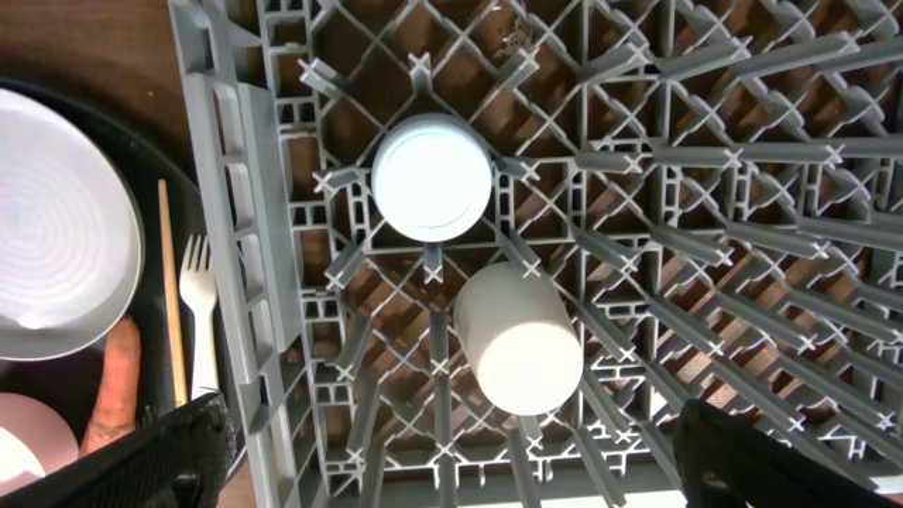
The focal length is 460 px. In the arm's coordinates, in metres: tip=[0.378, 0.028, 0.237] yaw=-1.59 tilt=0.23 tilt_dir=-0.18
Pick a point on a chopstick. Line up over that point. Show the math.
Chopstick: pixel (174, 319)
Spot straight below the gripper: (437, 262)
Offset right in the image ≈ -0.192 m
Offset up in the image ≈ -0.062 m
Image right, in the arm's axes = (cos(yaw), sin(yaw)) = (cos(-1.59), sin(-1.59)) = (-0.019, -1.000)
Image up, in the arm's axes = (-sin(yaw), cos(yaw)) = (1.000, -0.019)
Move = offset right × image right + offset up × image up = -0.192 × (-0.019, -1.000) + (-0.062) × (1.000, -0.019) = (-0.058, 0.193) m
Goal = tip + move = (0.378, 0.028) + (-0.058, 0.193) = (0.320, 0.221) m
Distance to move = √((-0.058)² + 0.193²) = 0.202 m
Lined up to begin with (within 0.02 m)? 0.202 ≥ 0.02, so no
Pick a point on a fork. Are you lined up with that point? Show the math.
Fork: pixel (195, 277)
Spot straight below the gripper: (437, 262)
Offset right in the image ≈ -0.170 m
Offset up in the image ≈ -0.028 m
Image right, in the arm's axes = (cos(yaw), sin(yaw)) = (cos(-1.59), sin(-1.59)) = (-0.019, -1.000)
Image up, in the arm's axes = (-sin(yaw), cos(yaw)) = (1.000, -0.019)
Move = offset right × image right + offset up × image up = -0.170 × (-0.019, -1.000) + (-0.028) × (1.000, -0.019) = (-0.025, 0.171) m
Goal = tip + move = (0.378, 0.028) + (-0.025, 0.171) = (0.353, 0.199) m
Distance to move = √((-0.025)² + 0.171²) = 0.173 m
Lined up (within 0.02 m)? 0.173 ≥ 0.02, so no
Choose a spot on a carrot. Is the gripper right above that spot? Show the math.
Carrot: pixel (110, 424)
Spot straight below the gripper: (437, 262)
Offset right in the image ≈ -0.237 m
Offset up in the image ≈ -0.137 m
Image right, in the arm's axes = (cos(yaw), sin(yaw)) = (cos(-1.59), sin(-1.59)) = (-0.019, -1.000)
Image up, in the arm's axes = (-sin(yaw), cos(yaw)) = (1.000, -0.019)
Move = offset right × image right + offset up × image up = -0.237 × (-0.019, -1.000) + (-0.137) × (1.000, -0.019) = (-0.132, 0.240) m
Goal = tip + move = (0.378, 0.028) + (-0.132, 0.240) = (0.246, 0.268) m
Distance to move = √((-0.132)² + 0.240²) = 0.274 m
Lined up (within 0.02 m)? 0.274 ≥ 0.02, so no
